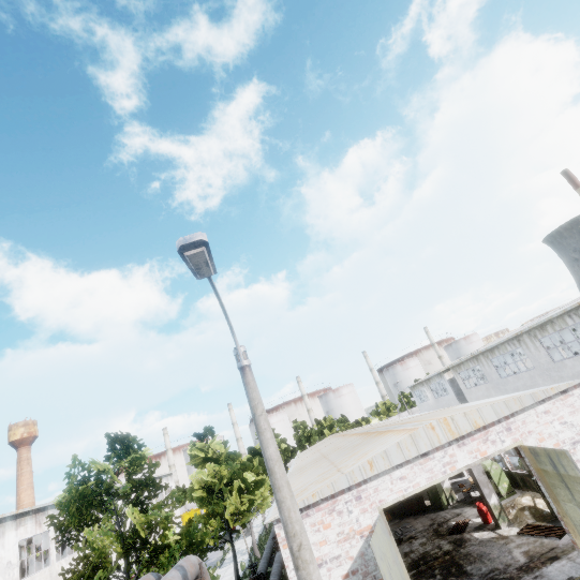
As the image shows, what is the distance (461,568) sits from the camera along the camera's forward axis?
1398 cm

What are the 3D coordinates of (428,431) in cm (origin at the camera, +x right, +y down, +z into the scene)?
(497, 507, 1218)

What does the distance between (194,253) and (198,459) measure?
23.5m

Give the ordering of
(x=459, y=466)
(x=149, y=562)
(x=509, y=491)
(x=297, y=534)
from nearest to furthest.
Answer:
(x=297, y=534)
(x=149, y=562)
(x=459, y=466)
(x=509, y=491)

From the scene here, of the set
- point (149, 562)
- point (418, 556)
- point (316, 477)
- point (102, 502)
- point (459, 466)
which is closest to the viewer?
point (149, 562)

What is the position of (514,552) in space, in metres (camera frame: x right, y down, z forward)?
(8.91, 10.43, 13.47)

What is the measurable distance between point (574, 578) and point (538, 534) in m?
3.35

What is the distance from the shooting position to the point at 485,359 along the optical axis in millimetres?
35365

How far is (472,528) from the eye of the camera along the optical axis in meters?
17.1

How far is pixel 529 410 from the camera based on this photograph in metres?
12.5

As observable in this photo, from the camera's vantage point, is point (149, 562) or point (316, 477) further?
point (316, 477)

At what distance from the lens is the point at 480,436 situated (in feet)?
40.2

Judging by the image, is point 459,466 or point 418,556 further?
point 418,556

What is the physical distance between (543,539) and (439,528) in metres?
6.44

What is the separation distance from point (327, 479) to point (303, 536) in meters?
7.70

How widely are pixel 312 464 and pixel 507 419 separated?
13549 millimetres

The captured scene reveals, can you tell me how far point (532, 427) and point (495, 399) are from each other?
3861 mm

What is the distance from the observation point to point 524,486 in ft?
60.6

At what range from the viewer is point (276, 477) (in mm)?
6069

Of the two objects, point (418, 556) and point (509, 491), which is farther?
point (509, 491)

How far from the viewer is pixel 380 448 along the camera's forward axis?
1283 centimetres

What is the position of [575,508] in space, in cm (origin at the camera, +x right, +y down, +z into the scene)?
(873, 669, 1026)

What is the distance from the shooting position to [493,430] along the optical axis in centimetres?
1232
